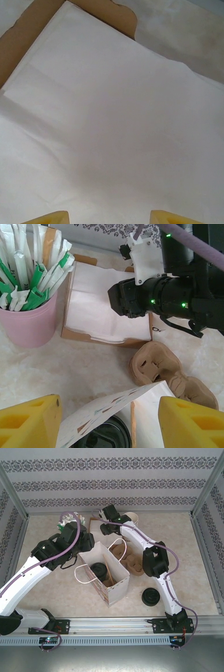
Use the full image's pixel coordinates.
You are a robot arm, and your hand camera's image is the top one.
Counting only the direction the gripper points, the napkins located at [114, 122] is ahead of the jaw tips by 73 mm.
